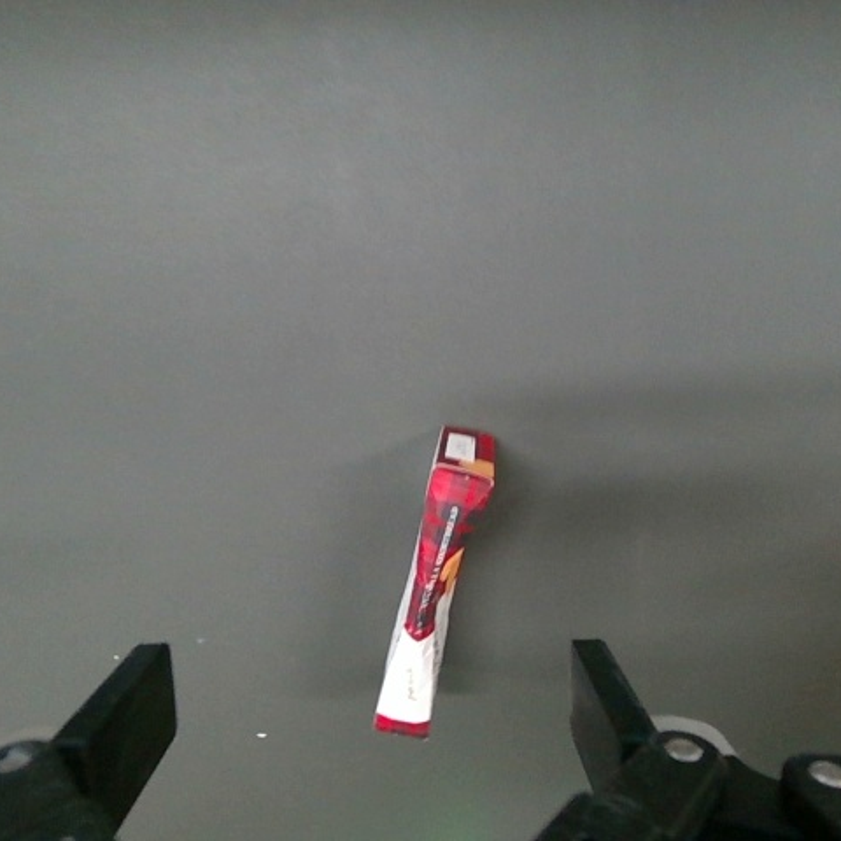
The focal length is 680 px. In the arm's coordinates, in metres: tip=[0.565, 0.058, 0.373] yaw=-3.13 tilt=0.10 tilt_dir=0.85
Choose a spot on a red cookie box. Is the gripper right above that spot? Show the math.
Red cookie box: at (437, 579)
Where the gripper would land: (430, 381)
Offset right in the image ≈ 0.008 m
Offset up in the image ≈ -0.112 m
Image right, in the arm's axes = (cos(yaw), sin(yaw)) = (cos(-3.13), sin(-3.13)) = (-1.000, -0.012)
Image up, in the arm's axes = (-sin(yaw), cos(yaw)) = (0.012, -1.000)
Move = offset right × image right + offset up × image up = 0.008 × (-1.000, -0.012) + (-0.112) × (0.012, -1.000) = (-0.009, 0.112) m
Goal = tip + move = (0.565, 0.058) + (-0.009, 0.112) = (0.556, 0.170) m
Distance to move = √((-0.009)² + 0.112²) = 0.112 m
Lined up (within 0.02 m)? 0.112 ≥ 0.02, so no
